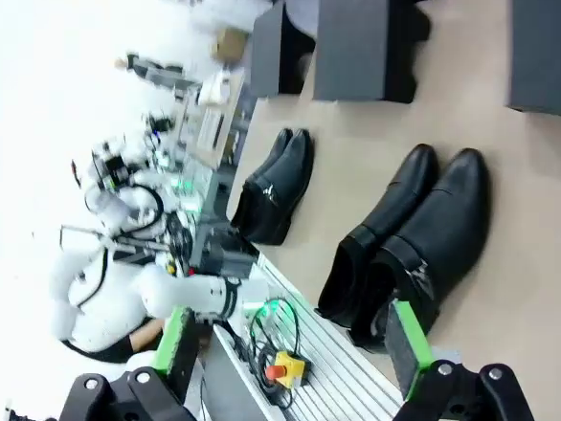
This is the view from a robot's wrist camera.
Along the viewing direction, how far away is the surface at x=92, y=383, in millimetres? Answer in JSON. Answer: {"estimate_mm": 85}
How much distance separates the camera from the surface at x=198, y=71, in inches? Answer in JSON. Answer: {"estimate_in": 193.6}
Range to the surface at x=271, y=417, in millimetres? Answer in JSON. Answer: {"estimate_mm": 832}
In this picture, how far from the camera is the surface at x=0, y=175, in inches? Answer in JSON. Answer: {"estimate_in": 154.8}
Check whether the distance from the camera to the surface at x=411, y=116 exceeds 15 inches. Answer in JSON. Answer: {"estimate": true}
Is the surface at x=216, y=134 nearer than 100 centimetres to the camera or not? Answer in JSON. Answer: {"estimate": false}
